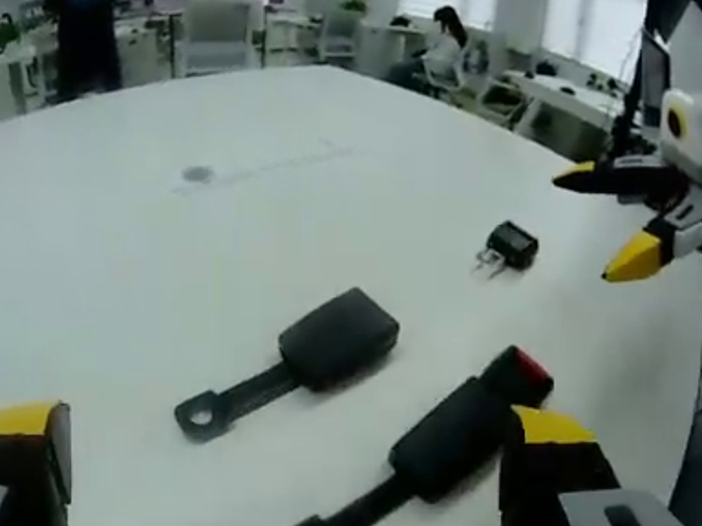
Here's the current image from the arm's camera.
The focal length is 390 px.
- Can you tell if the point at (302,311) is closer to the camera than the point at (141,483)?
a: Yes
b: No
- b
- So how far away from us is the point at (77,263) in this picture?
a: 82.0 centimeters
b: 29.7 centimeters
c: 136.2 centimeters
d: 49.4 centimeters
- b
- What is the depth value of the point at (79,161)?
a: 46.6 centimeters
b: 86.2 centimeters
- a
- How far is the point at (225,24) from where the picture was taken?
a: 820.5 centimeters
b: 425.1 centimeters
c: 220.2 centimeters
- c
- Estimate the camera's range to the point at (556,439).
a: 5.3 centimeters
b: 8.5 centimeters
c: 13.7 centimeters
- b
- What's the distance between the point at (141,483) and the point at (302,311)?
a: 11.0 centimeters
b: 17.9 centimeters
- b
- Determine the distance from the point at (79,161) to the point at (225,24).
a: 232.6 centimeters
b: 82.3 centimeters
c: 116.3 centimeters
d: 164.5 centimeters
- a
